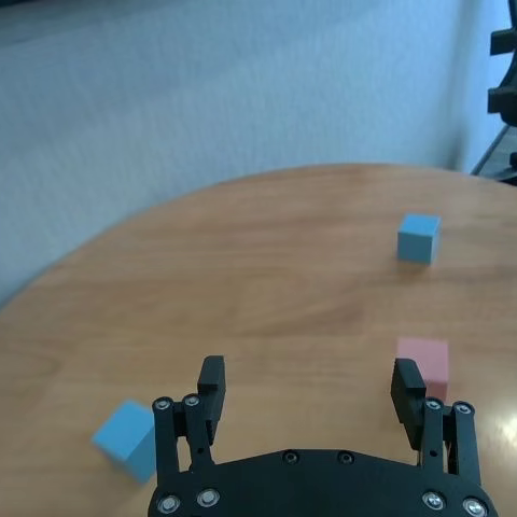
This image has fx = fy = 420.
I'm curious how wide the blue block near column 420, row 231 is. Measure in mm. A rough figure will do. -> 36
Estimate depth: the pink block near column 428, row 352. Measure in mm. A rough figure will do. -> 258
how far the pink block near column 428, row 352 from the blue block near column 420, row 231
Measure in mm. A rough figure will do. -> 135
